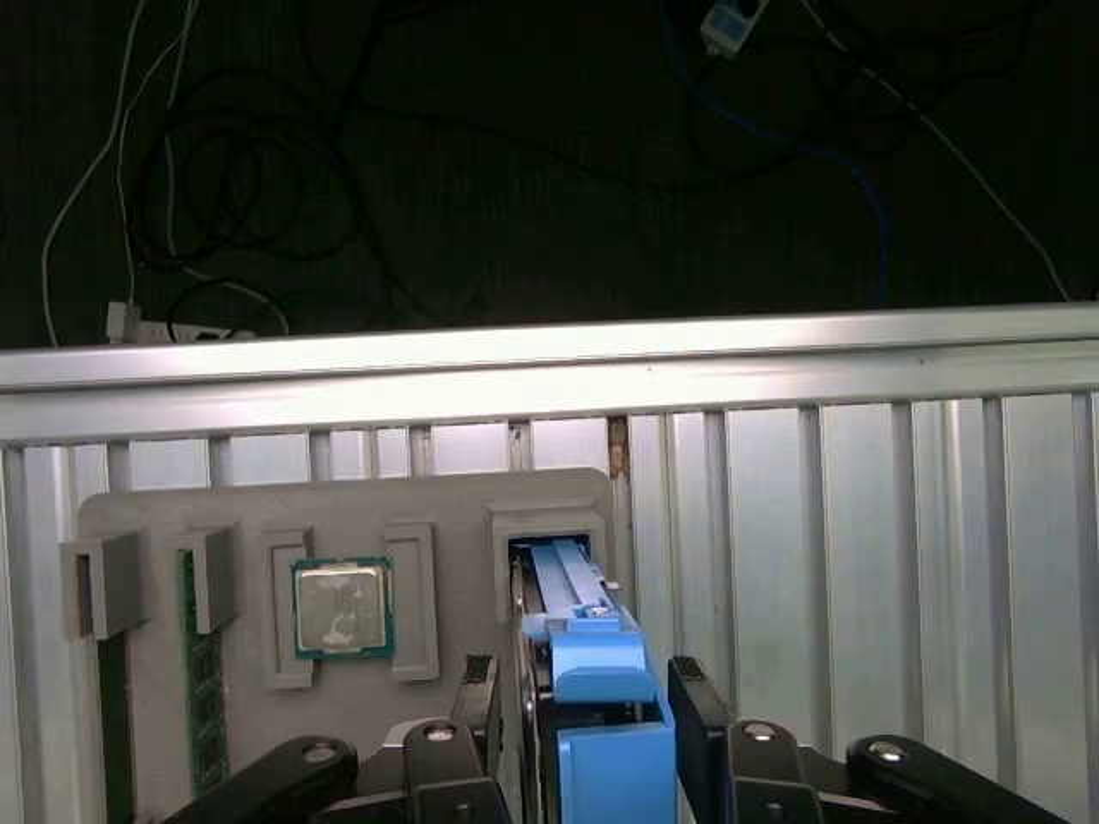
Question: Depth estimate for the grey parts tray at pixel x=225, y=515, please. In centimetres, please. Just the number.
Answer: 25.9

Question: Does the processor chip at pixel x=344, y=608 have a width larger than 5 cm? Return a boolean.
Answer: false

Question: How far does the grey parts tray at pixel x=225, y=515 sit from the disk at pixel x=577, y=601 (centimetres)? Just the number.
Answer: 16.6

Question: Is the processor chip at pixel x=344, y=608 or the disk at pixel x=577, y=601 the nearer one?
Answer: disk

